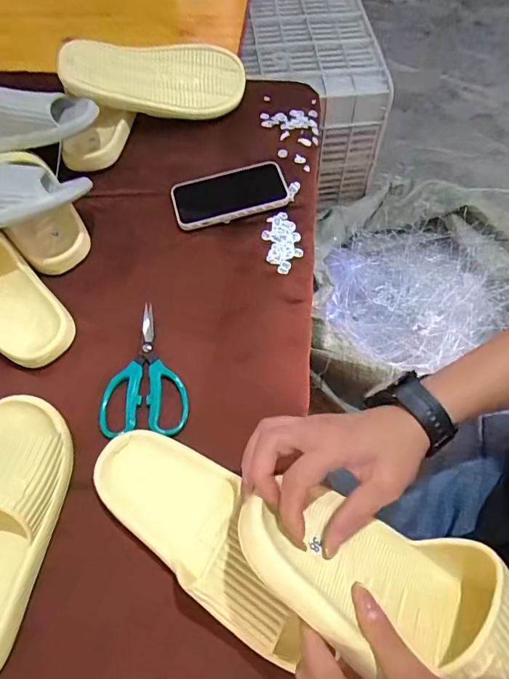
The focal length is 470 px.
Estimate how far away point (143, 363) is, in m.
0.505
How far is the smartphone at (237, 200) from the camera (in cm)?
61.2
